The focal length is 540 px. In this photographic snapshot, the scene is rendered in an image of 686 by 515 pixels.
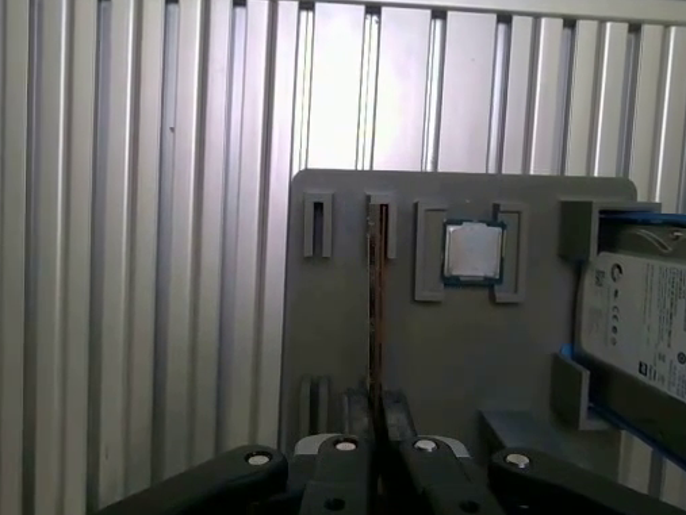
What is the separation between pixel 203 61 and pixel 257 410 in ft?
0.701

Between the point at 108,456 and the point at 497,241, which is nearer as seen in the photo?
the point at 497,241

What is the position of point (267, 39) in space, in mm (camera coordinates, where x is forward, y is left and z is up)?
(311, 45, 129)

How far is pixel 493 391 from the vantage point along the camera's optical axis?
32.7 cm

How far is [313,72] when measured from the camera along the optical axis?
31.4 centimetres

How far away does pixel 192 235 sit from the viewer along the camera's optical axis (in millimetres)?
320

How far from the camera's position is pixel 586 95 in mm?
319

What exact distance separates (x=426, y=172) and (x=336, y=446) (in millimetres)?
219

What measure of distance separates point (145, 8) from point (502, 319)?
281 millimetres

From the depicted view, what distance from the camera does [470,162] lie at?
0.320 m

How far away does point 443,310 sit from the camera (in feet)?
1.054

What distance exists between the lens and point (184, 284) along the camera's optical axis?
1.059 ft

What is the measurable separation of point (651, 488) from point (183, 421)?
0.299m

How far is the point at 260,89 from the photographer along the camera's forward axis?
31.3 cm

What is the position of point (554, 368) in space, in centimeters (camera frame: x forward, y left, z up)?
(32.4, -12.7, -6.7)

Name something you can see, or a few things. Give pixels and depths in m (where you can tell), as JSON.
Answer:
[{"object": "small square processor chip", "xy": [474, 252], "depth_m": 0.307}, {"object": "thin brownish strip", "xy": [376, 304]}]
